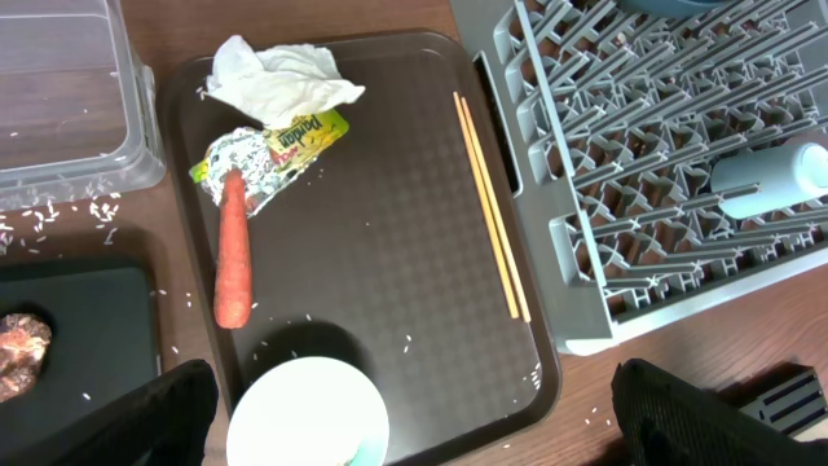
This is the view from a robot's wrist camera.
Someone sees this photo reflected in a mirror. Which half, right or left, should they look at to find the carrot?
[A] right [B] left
A
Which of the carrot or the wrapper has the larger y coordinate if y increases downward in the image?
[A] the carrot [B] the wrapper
A
